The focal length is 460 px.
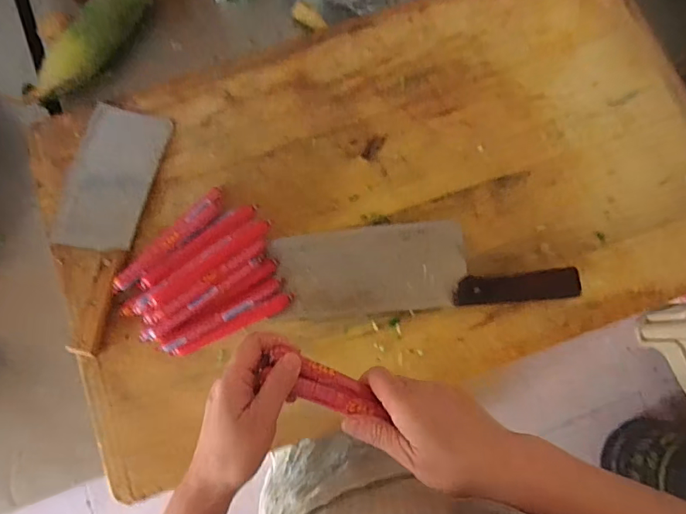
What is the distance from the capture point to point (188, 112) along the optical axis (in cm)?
53.6

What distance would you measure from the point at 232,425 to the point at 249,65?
426 millimetres

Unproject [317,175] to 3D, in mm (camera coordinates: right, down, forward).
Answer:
(-30, -93, 527)

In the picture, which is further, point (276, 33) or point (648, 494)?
point (276, 33)

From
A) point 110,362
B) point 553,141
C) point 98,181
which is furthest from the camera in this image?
point 553,141

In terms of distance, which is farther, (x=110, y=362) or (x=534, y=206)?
(x=534, y=206)

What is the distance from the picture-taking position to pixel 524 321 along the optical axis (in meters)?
0.495

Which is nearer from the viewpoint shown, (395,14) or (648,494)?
(648,494)

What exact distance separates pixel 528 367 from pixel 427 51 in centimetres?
125.9

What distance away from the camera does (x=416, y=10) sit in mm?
592

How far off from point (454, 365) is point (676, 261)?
0.908 feet

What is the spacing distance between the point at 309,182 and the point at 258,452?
0.304m

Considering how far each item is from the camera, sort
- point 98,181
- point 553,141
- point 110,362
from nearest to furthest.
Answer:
point 110,362 → point 98,181 → point 553,141

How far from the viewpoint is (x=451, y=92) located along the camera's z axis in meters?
0.564

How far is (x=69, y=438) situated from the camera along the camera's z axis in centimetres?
51.5

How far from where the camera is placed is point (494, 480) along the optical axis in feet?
1.019

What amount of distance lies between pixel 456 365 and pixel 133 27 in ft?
1.957

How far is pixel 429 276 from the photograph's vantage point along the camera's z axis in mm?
493

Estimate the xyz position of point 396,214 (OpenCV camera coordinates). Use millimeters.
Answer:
(59, -47, 522)

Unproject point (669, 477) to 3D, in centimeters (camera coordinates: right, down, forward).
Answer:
(74.5, 50.8, 108.4)

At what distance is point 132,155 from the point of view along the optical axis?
51.3 centimetres

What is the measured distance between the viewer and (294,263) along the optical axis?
49.7 centimetres

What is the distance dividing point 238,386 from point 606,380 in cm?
141.6
